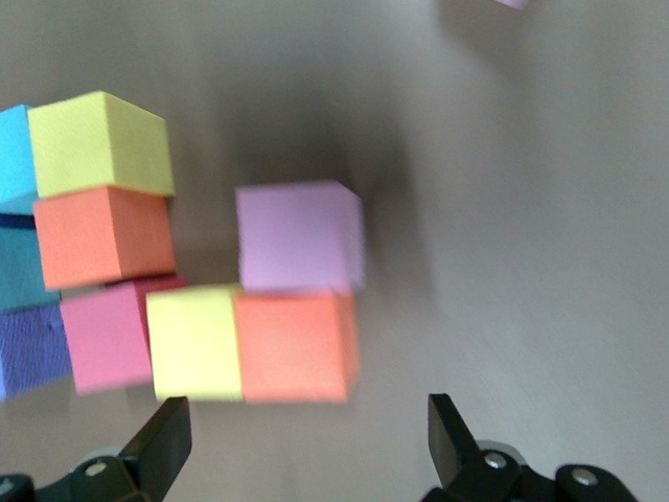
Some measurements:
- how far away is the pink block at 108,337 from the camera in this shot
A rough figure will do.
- about 25 centimetres
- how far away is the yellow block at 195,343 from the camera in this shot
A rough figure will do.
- about 24 centimetres
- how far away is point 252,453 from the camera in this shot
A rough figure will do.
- about 30 centimetres
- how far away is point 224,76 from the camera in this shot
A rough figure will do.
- about 30 centimetres
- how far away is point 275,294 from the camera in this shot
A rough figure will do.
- about 23 centimetres
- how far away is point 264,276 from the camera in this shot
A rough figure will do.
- about 23 centimetres
